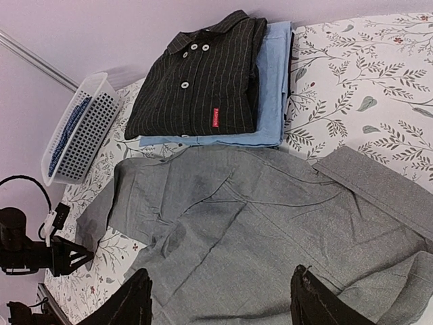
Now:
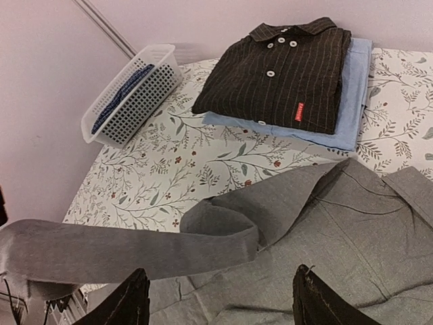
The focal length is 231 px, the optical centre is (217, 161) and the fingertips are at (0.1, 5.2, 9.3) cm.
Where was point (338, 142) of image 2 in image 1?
[262, 138]
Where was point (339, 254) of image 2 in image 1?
[283, 253]
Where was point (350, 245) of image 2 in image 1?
[292, 242]
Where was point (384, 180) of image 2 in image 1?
[315, 167]
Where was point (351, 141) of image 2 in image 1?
[275, 135]
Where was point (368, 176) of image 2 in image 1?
[298, 166]
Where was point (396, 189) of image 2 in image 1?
[330, 175]
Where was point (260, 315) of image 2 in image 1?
[220, 323]
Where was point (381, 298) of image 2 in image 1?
[336, 290]
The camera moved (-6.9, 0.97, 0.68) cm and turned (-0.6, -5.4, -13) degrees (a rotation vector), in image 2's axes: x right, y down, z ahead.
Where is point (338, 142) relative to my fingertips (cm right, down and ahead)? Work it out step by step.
In image 1: (262, 138)
Lens distortion: too large to triangulate
Estimated depth ≈ 26.9 cm
Right of the camera ≈ 15.6 cm
Down from the camera ≈ -2.4 cm
From the fingertips = (right, down, depth) − fingertips = (15.6, -2.4, 26.9) − (0.1, 5.2, 9.3) = (15.5, -7.6, 17.6) cm
Would closing now pinch that exact spot? no
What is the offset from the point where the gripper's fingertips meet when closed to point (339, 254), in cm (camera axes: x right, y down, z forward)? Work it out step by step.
In image 1: (283, 253)
Lens distortion: too large to triangulate
Estimated depth ≈ 22.8 cm
Right of the camera ≈ 14.1 cm
Down from the camera ≈ 10.9 cm
From the fingertips = (right, down, depth) − fingertips = (14.1, 10.9, 22.8) − (0.1, 5.2, 9.3) = (14.0, 5.7, 13.5) cm
Would closing now pinch that exact spot? no
